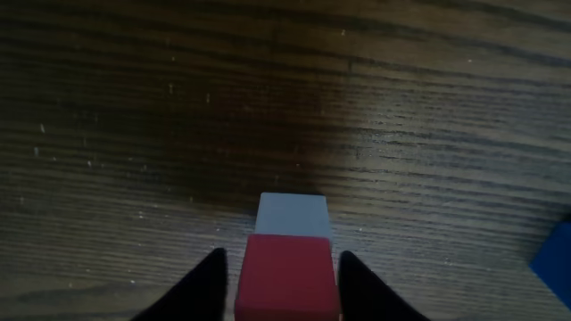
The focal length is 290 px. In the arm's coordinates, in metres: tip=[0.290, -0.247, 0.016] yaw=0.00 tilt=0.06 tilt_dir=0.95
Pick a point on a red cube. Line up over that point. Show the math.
Red cube: at (288, 292)
Going straight down, the gripper lands at: (281, 219)
Gap right in the picture ≈ 0.003 m
Gap up in the picture ≈ 0.014 m (measured parallel to the ground, though from here the point appears below the landing spot)
Picture right, in the arm's axes = (cos(yaw), sin(yaw)) = (cos(0.00), sin(0.00)) = (1.000, 0.000)
Picture up, in the arm's axes = (-sin(yaw), cos(yaw)) = (0.000, 1.000)
Move = gap right × picture right + gap up × picture up = 0.003 × (1.000, 0.000) + 0.014 × (0.000, 1.000) = (0.003, 0.014) m
Target = tip + move = (0.290, -0.247) + (0.003, 0.014) = (0.293, -0.233) m
Length of the move = √(0.003² + 0.014²) = 0.014 m
Lined up already (within 0.02 m)? 0.014 < 0.02, so yes
